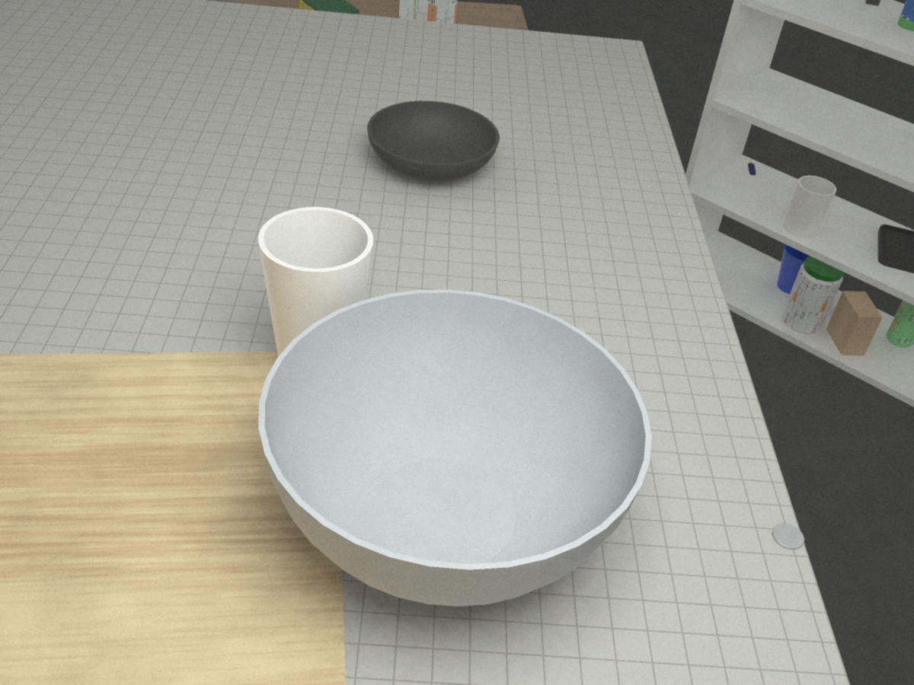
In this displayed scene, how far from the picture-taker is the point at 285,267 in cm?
54.2

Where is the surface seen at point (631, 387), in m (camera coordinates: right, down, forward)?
(0.094, 0.024, 0.518)

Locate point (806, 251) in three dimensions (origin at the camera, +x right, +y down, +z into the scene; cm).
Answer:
(65.4, -17.0, 180.7)

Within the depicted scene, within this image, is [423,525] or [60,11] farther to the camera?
[60,11]

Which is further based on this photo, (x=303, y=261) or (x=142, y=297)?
(x=142, y=297)

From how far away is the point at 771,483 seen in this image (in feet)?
1.939

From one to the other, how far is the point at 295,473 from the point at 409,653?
110mm

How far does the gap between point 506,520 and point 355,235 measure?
0.193m

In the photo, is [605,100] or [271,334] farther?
[605,100]

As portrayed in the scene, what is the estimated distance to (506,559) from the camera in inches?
20.54

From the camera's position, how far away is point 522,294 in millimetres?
716

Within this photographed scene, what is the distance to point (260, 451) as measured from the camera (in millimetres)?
573

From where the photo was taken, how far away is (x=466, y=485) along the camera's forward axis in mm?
562

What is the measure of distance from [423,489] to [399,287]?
0.198 meters

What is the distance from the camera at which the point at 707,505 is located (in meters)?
0.573

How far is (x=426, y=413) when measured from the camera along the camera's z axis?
0.586 meters

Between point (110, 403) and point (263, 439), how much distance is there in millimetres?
175
